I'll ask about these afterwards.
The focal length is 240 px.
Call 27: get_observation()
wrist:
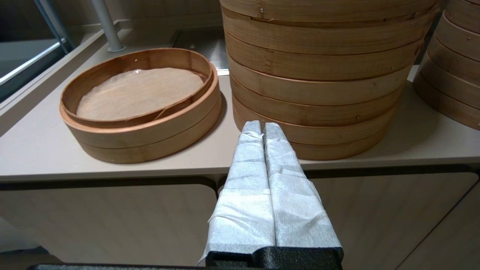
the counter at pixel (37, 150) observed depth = 16 inches.
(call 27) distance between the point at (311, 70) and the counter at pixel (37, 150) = 18 inches.
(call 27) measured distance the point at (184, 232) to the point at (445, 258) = 23 inches.
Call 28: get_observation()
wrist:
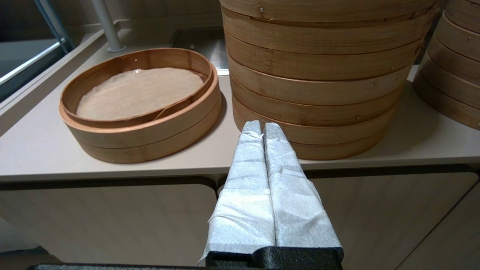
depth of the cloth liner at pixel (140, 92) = 18 inches.
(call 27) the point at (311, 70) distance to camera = 11 inches.
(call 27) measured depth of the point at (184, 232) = 19 inches.
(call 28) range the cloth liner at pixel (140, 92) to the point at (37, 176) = 8 inches.
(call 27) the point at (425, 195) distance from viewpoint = 15 inches.
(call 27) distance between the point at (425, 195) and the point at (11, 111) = 30 inches.
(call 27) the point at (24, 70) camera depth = 22 inches.
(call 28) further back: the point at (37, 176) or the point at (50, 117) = The point at (50, 117).
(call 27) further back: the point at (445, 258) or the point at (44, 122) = The point at (445, 258).
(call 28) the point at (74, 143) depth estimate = 17 inches.
